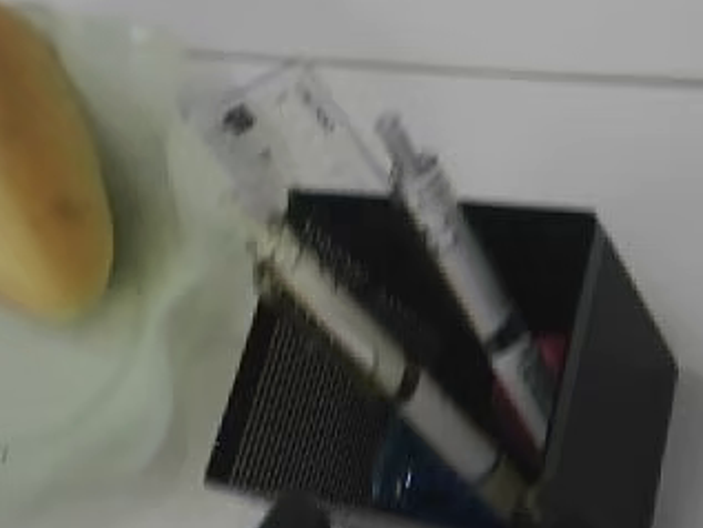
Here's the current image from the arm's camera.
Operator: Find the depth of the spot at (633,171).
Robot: roughly 33.0 cm
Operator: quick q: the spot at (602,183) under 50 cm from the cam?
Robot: yes
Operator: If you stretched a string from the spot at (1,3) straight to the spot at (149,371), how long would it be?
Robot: roughly 13.3 cm
